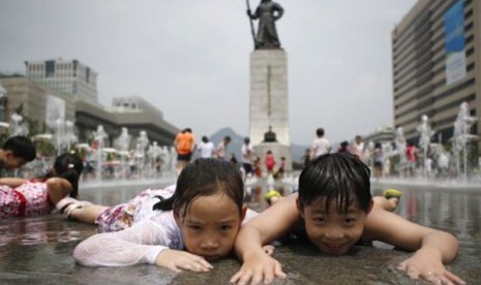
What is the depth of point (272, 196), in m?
3.579
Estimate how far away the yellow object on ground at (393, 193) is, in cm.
365.4
